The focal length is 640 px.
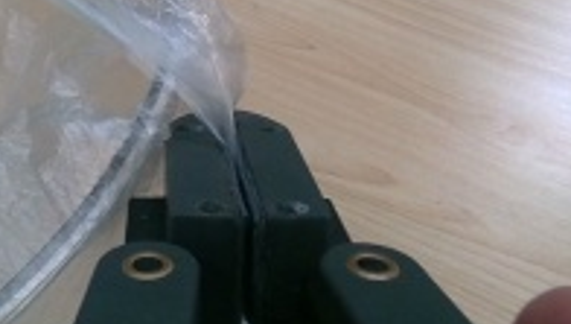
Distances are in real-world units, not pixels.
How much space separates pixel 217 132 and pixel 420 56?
0.266 meters

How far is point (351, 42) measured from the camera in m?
0.350

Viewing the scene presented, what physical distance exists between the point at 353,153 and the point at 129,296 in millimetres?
240

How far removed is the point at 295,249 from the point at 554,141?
10.70 inches

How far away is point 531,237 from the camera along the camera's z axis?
282 millimetres

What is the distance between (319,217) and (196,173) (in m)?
0.018

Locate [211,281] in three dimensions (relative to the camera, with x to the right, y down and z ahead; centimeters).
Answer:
(-0.9, 1.5, 7.9)

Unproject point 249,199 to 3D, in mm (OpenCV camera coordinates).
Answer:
(-5, 5, 85)

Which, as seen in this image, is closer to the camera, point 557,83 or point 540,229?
point 540,229

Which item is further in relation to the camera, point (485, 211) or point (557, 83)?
point (557, 83)

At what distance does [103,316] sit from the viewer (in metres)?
0.060

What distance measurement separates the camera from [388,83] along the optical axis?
332 mm

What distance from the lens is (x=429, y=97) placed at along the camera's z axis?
0.329m

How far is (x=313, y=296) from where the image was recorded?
7.5 centimetres

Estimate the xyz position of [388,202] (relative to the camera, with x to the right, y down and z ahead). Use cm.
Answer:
(4.2, 1.7, 28.3)

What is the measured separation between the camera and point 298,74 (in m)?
0.327

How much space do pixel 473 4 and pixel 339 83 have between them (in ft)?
0.367

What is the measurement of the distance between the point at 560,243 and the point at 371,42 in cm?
13.6

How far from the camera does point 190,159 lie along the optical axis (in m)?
0.090

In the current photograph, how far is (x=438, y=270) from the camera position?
265 millimetres
